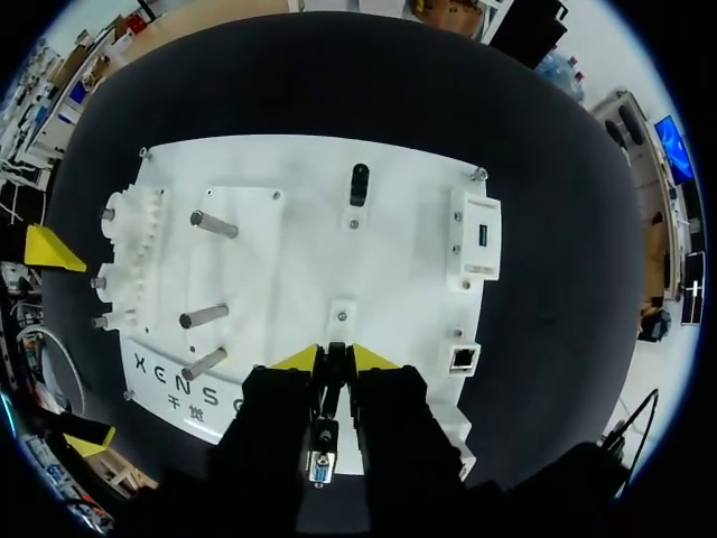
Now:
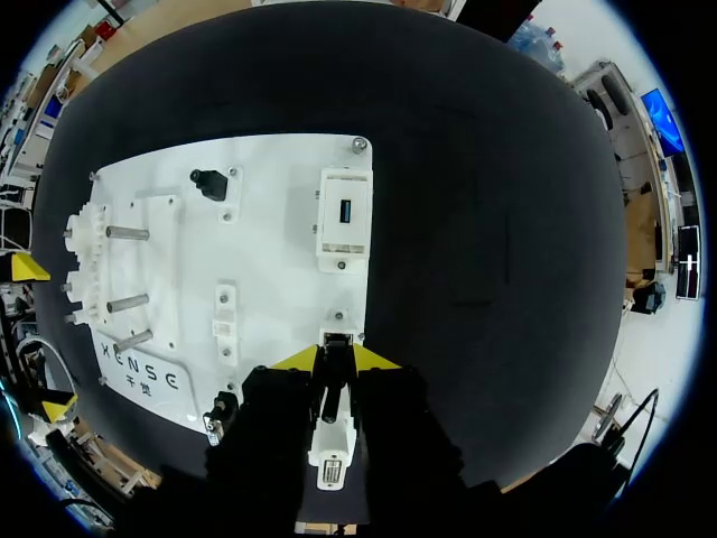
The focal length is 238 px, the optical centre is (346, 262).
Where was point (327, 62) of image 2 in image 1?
[432, 84]
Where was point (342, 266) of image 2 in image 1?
[466, 286]
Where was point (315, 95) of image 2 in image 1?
[428, 116]
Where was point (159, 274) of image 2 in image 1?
[248, 280]
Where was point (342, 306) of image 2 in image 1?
[459, 324]
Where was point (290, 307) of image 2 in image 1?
[414, 324]
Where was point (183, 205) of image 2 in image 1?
[290, 203]
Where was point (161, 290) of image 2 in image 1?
[251, 302]
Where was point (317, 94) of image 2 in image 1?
[430, 115]
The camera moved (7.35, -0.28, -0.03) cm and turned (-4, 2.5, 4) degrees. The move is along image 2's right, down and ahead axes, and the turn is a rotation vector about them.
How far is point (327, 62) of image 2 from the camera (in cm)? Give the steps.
Same point in image 1: (432, 84)
Lens distortion: too large to triangulate
Depth: about 14.6 cm
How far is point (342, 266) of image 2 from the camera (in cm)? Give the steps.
Same point in image 1: (466, 286)
Lens distortion: too large to triangulate
Depth: about 14.3 cm
